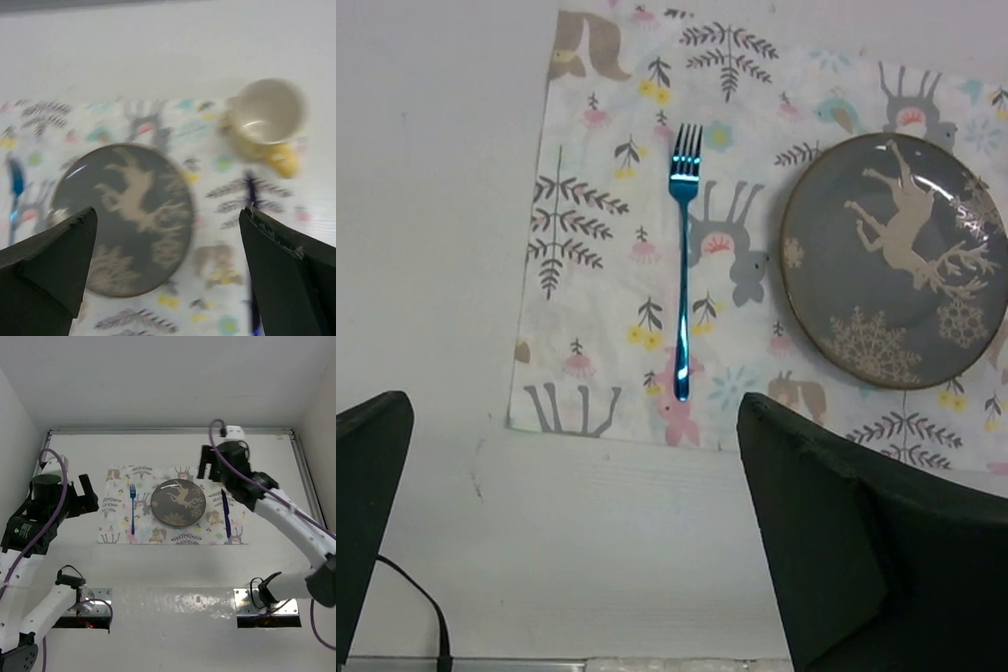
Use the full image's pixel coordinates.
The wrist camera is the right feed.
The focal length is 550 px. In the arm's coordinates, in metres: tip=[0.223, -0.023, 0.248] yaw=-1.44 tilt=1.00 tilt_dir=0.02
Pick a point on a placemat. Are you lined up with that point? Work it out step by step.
Placemat: pixel (590, 238)
Going straight down, the gripper lands at: (525, 401)
Gap right in the picture ≈ 0.047 m
Gap up in the picture ≈ 0.122 m
Picture right, in the arm's axes = (cos(yaw), sin(yaw)) = (cos(-1.44), sin(-1.44)) = (0.130, -0.991)
Picture up, in the arm's axes = (-sin(yaw), cos(yaw)) = (0.991, 0.130)
Move = gap right × picture right + gap up × picture up = 0.047 × (0.130, -0.991) + 0.122 × (0.991, 0.130) = (0.127, -0.031) m
Target = tip + move = (0.223, -0.023) + (0.127, -0.031) = (0.350, -0.054) m
Length of the move = √(0.127² + (-0.031)²) = 0.131 m
Lined up (within 0.02 m)? 0.131 ≥ 0.02, so no
